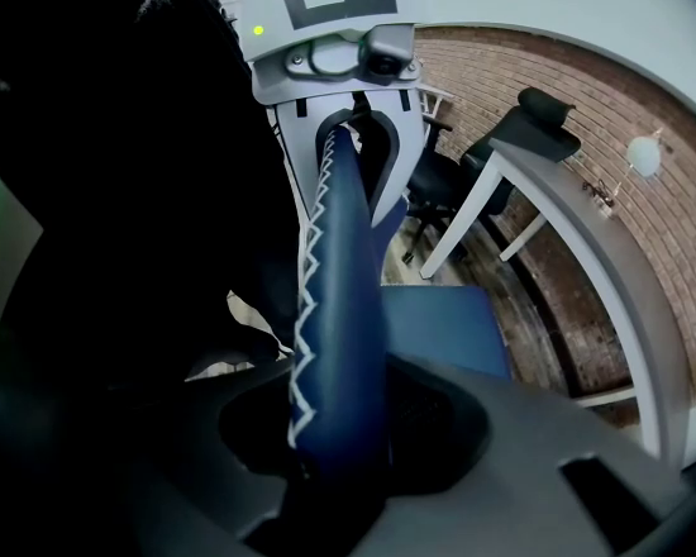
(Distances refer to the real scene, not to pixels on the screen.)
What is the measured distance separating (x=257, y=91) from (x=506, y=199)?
1.059 m

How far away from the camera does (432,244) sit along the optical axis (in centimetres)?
113.4

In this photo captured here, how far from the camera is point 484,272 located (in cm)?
106.2

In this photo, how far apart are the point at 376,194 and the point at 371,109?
60 millimetres

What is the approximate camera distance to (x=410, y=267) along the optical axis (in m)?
1.041

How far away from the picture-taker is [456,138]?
1.307 m

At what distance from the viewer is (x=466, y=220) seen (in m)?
0.627

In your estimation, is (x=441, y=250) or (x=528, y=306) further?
(x=528, y=306)

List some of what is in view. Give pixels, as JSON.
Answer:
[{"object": "backrest", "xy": [337, 318]}]

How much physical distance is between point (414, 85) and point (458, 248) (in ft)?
3.736

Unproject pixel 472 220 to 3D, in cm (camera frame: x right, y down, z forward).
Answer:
(47.7, -21.2, 62.2)

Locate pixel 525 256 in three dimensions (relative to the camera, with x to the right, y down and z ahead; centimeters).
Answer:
(117.7, -11.6, 96.9)

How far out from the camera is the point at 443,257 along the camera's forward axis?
2.734ft

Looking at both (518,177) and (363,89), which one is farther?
(518,177)

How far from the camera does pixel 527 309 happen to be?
0.936m

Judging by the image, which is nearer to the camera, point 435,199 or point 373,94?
point 373,94

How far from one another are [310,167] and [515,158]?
564 millimetres

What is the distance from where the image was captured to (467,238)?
3.947ft
